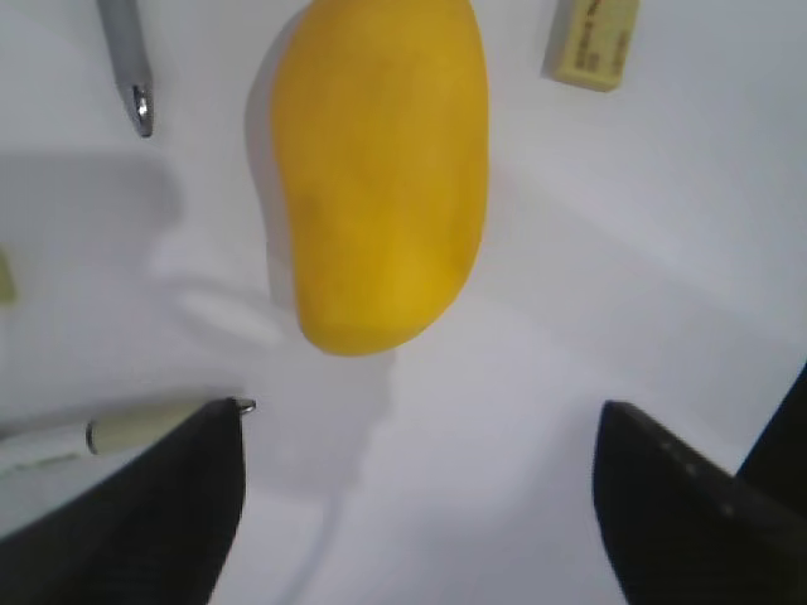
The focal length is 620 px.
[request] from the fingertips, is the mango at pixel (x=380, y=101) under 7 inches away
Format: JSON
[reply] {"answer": true}
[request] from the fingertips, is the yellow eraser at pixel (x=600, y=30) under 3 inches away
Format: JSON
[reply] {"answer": false}
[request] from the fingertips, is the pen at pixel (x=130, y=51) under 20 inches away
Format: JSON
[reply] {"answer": true}
